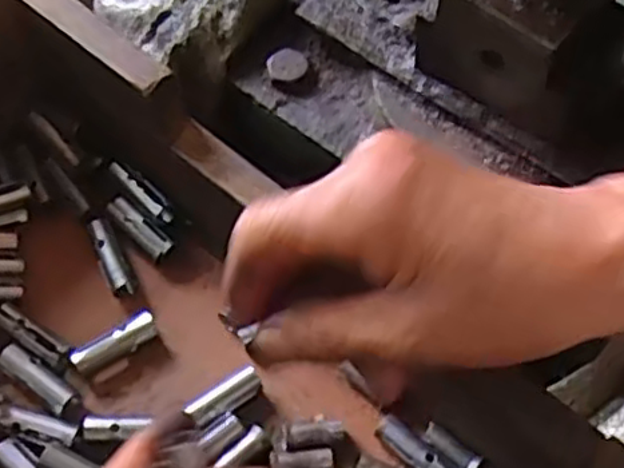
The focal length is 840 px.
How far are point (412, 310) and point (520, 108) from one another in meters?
0.13

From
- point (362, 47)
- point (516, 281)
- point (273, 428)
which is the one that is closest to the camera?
point (516, 281)

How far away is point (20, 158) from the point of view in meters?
0.40

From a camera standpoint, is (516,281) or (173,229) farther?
(173,229)

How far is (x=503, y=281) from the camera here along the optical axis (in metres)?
0.24

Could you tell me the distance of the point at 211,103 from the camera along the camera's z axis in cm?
39.9

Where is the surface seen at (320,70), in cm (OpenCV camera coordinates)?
(0.4, -7.8, 39.6)

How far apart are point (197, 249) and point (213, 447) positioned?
3.73 inches

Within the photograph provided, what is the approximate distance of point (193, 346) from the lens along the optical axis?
362 millimetres

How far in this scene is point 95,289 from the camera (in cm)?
37.4

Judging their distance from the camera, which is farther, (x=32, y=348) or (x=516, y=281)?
(x=32, y=348)

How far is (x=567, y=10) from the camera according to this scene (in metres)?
0.31

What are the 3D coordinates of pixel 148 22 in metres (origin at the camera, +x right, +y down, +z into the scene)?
(-0.078, -0.101, 0.400)

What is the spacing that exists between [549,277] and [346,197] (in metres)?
0.06

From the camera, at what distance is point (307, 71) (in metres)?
0.39

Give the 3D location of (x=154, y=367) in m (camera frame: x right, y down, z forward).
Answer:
(-0.068, 0.057, 0.359)

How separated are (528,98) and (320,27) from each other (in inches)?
4.21

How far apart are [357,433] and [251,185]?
111 mm

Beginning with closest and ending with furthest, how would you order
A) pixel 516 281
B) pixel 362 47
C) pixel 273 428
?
pixel 516 281 < pixel 273 428 < pixel 362 47

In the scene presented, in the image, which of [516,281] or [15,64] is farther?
[15,64]

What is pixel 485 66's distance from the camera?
1.115 ft

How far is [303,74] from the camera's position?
391mm

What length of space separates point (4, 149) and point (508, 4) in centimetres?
23.9
